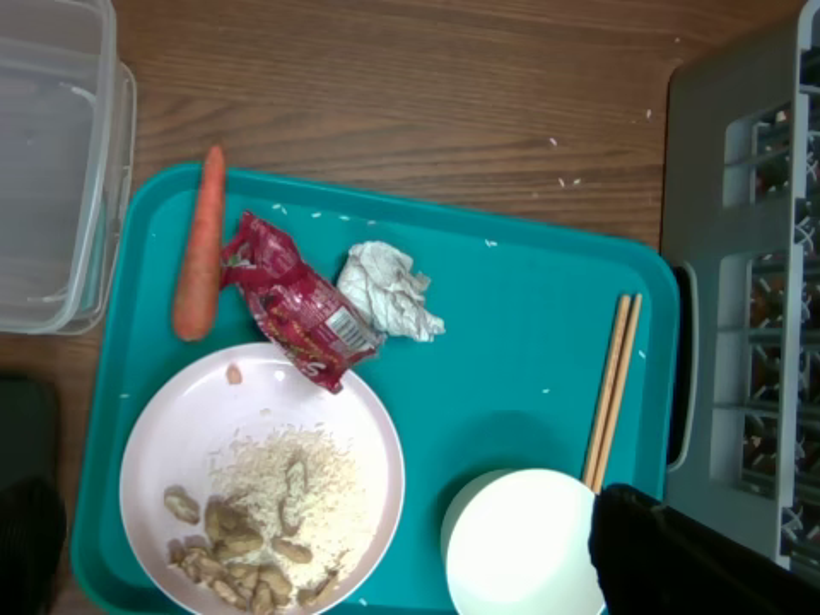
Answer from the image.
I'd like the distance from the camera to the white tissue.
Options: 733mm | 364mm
364mm
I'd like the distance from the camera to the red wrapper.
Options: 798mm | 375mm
375mm
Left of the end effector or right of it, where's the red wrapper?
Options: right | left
left
